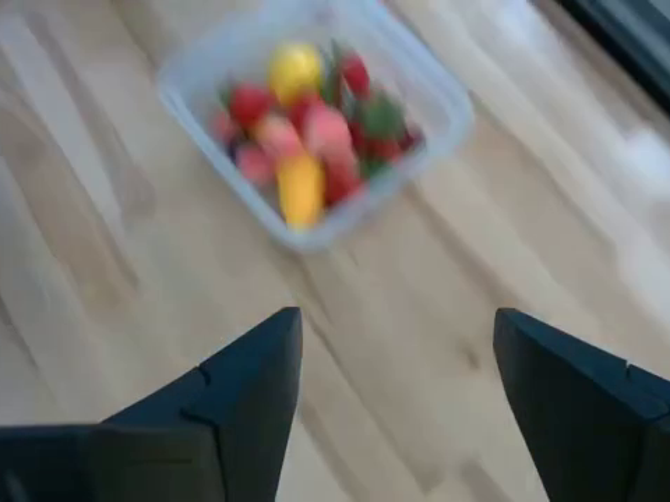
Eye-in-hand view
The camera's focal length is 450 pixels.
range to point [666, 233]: 35.3 cm.
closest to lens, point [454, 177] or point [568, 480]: Point [568, 480].
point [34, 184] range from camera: 37.8 cm.
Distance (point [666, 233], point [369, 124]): 25.9 cm.
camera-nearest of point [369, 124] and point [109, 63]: Point [369, 124].
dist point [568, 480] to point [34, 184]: 42.2 cm.
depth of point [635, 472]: 5.9 cm.
